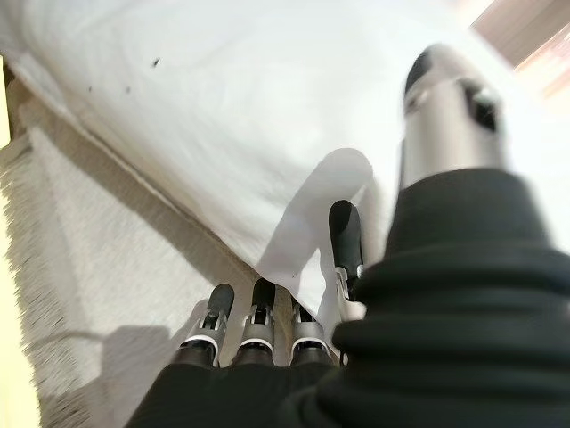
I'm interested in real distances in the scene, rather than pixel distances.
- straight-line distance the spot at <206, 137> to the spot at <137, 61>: 0.061 metres
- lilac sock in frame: No
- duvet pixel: <223, 117>
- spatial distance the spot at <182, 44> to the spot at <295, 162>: 0.092 metres
